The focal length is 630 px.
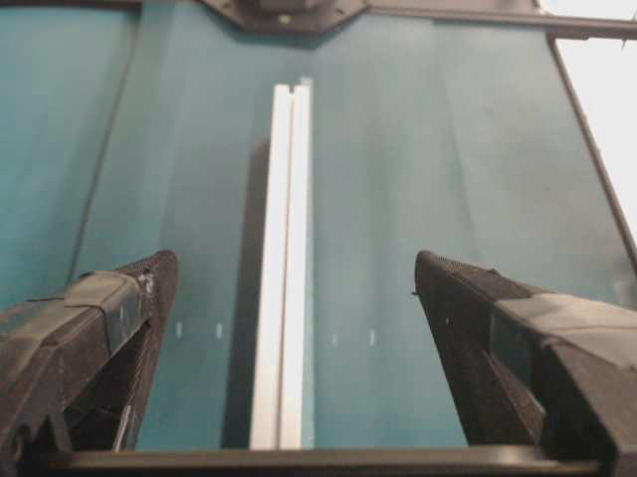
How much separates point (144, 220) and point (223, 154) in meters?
0.102

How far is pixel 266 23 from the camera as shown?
722 mm

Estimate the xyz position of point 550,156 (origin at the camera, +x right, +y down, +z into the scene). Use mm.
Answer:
(240, -77, 622)

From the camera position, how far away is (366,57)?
27.54 inches

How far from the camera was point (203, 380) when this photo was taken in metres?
0.441

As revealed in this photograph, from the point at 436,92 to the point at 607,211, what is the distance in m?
0.209

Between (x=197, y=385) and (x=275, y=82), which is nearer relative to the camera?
(x=197, y=385)

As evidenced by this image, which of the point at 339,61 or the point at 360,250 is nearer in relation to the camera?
the point at 360,250

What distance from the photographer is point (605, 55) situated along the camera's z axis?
30.69 inches

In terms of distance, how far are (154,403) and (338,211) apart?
0.224m

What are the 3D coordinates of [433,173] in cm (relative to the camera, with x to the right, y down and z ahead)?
(11.7, -5.7, 58.7)

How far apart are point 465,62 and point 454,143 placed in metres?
0.148

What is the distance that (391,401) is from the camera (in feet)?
1.433

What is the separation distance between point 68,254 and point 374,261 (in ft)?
0.822

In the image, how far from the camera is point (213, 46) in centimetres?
69.3

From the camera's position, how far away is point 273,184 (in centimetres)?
54.5

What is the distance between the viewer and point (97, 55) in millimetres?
687

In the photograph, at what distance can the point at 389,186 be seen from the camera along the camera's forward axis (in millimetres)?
573

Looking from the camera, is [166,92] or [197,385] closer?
[197,385]

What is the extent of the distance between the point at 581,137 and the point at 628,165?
64mm

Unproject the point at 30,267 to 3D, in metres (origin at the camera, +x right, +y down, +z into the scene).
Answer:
(-0.222, 0.027, 0.506)
